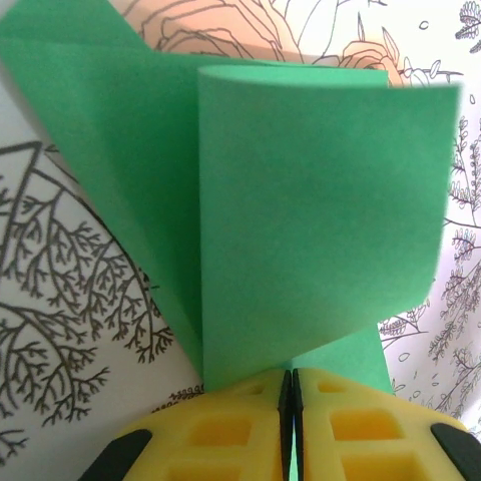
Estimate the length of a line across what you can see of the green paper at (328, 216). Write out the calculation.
Actual span ≈ 5.6 cm
Edge pixels: (328, 70), (328, 342)
Span in pixels = 342 - 70 = 272 px
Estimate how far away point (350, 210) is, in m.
0.070
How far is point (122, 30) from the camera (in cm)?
5.4
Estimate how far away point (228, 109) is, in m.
0.059
